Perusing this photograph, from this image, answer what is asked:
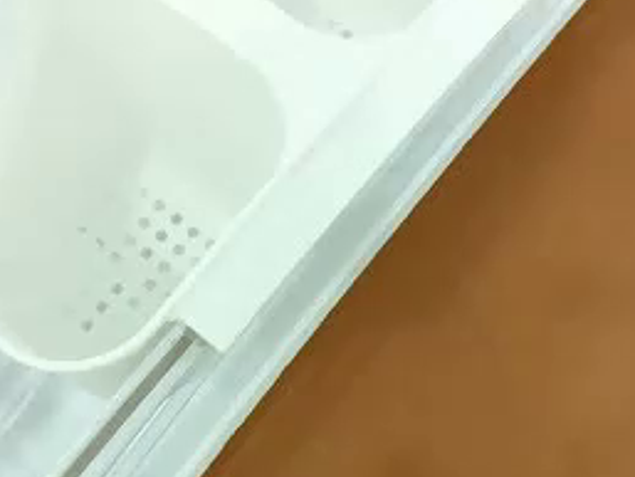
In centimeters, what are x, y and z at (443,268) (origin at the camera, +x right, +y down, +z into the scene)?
(4.4, 1.0, 31.6)

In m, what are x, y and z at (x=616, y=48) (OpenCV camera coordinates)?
(0.117, -0.080, 0.344)

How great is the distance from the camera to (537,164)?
1.077 ft

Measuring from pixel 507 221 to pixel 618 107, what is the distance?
0.068 meters

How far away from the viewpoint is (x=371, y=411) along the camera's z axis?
0.301 m

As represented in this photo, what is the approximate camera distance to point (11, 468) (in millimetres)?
289

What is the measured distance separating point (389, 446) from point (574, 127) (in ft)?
0.460

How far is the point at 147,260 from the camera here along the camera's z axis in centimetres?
29.1

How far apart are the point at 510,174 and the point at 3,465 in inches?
8.20

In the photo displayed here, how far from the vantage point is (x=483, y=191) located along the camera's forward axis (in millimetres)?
324

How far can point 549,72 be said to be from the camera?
0.339 meters

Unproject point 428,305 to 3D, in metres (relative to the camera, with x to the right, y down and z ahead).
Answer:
(0.039, 0.023, 0.312)

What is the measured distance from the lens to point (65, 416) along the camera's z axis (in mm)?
296

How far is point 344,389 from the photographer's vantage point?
0.993 feet

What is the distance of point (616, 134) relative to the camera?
334mm
